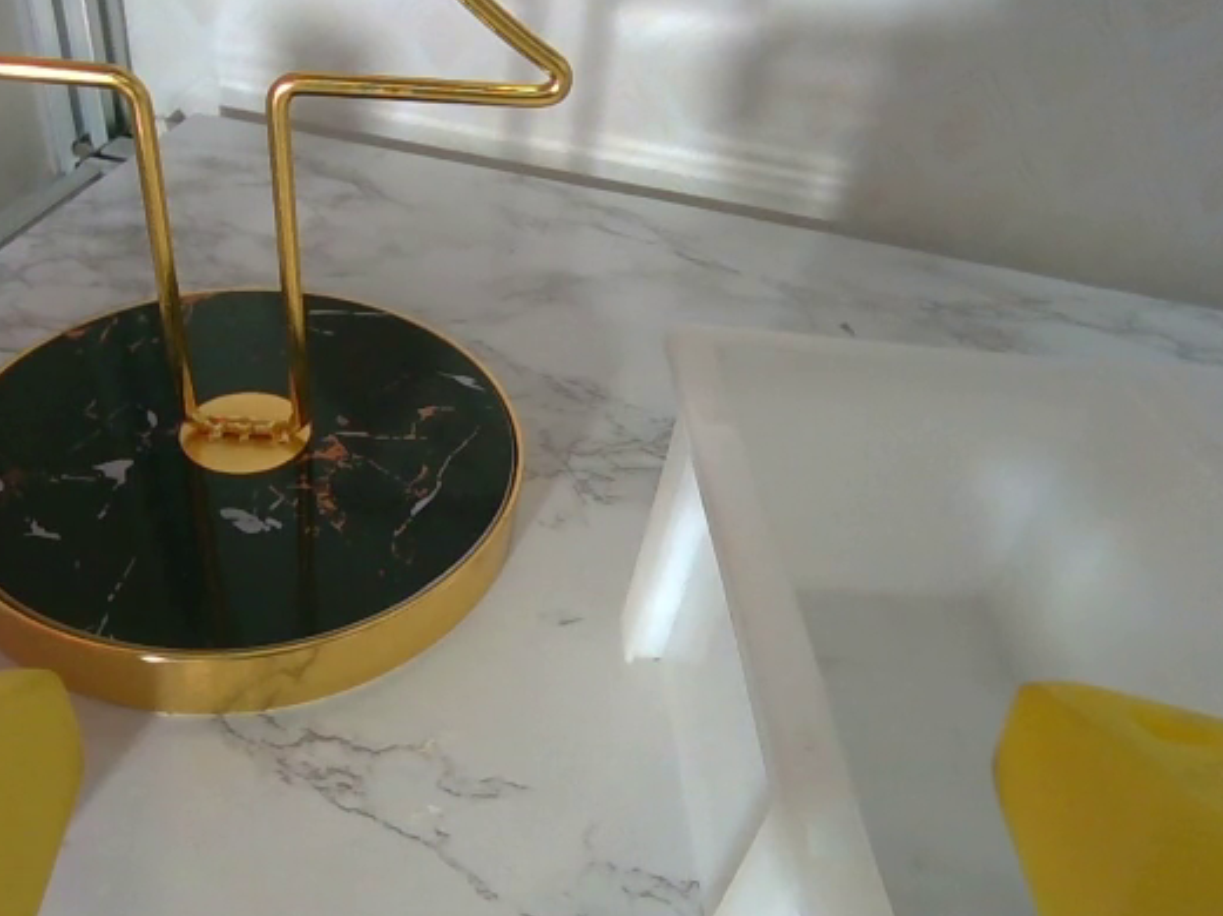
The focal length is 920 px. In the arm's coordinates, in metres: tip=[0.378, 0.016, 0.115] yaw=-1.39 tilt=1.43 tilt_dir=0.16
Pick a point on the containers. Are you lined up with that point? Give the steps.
Containers: at (768, 654)
Going straight down, the gripper lands: below the picture
Offset right in the picture ~ 0.040 m
Offset up in the picture ~ 0.036 m
Picture right, in the arm's axes = (cos(yaw), sin(yaw)) = (cos(-1.39), sin(-1.39)) = (0.180, -0.984)
Picture up, in the arm's axes = (-sin(yaw), cos(yaw)) = (0.984, 0.180)
Move = offset right * picture right + offset up * picture up = 0.040 * (0.180, -0.984) + 0.036 * (0.984, 0.180) = (0.043, -0.033) m
Target = tip + move = (0.378, 0.016) + (0.043, -0.033) = (0.421, -0.017) m
Length of the move = sqrt(0.043**2 + (-0.033)**2) = 0.054 m
Lined up (within 0.02 m)? 0.054 >= 0.02, so no
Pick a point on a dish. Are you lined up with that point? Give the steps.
Dish: at (228, 487)
Going straight down, the gripper lands: below the picture
Offset right in the picture ~ -0.071 m
Offset up in the picture ~ 0.122 m
Picture right, in the arm's axes = (cos(yaw), sin(yaw)) = (cos(-1.39), sin(-1.39)) = (0.180, -0.984)
Picture up, in the arm's axes = (-sin(yaw), cos(yaw)) = (0.984, 0.180)
Move = offset right * picture right + offset up * picture up = -0.071 * (0.180, -0.984) + 0.122 * (0.984, 0.180) = (0.107, 0.092) m
Target = tip + move = (0.378, 0.016) + (0.107, 0.092) = (0.485, 0.108) m
Length of the move = sqrt(0.107**2 + 0.092**2) = 0.141 m
Lined up (within 0.02 m)? 0.141 >= 0.02, so no
